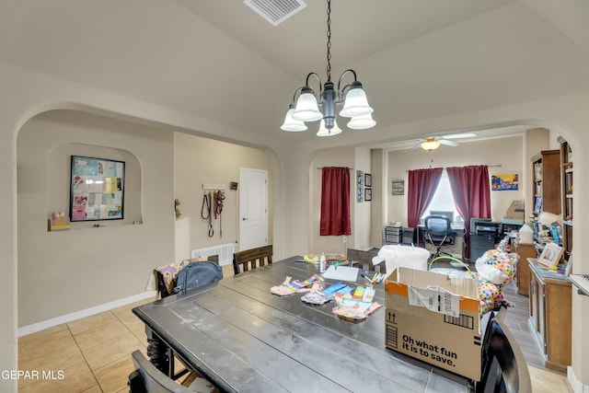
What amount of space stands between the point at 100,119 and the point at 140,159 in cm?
61

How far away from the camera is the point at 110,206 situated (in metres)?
3.15

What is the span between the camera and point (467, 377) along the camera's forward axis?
0.92 m

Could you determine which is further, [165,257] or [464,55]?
[165,257]

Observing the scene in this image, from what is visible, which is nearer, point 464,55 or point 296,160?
point 464,55

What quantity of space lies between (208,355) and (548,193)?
13.9 feet

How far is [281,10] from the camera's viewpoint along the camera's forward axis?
164cm

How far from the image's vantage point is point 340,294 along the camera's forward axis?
1.64 metres

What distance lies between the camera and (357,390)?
861 millimetres

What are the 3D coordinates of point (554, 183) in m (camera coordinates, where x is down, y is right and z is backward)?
(-0.16, 3.27, -3.14)

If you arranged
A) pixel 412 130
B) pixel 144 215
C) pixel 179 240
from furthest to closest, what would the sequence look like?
pixel 179 240
pixel 144 215
pixel 412 130

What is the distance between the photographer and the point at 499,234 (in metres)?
4.66

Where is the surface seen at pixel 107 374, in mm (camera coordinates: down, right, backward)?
(1426, -1503, -2004)

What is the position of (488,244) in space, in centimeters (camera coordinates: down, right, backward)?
(91, 370, -477)

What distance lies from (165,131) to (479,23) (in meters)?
3.62

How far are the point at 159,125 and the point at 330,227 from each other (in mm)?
4086

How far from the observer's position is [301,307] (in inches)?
58.7

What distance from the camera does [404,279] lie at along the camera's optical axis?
50.5 inches

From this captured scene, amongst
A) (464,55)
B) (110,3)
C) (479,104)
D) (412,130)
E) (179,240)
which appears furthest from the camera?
(179,240)

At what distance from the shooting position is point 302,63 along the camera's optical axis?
222 centimetres

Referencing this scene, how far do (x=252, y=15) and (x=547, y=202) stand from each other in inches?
158

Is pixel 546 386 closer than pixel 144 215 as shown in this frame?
Yes

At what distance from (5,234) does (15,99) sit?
0.81 m
